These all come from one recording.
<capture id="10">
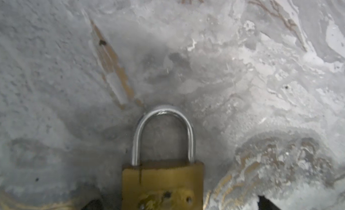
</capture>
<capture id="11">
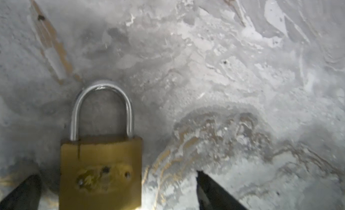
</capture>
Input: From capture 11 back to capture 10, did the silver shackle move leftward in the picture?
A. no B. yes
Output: A. no
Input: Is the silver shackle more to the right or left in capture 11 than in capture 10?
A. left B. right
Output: A. left
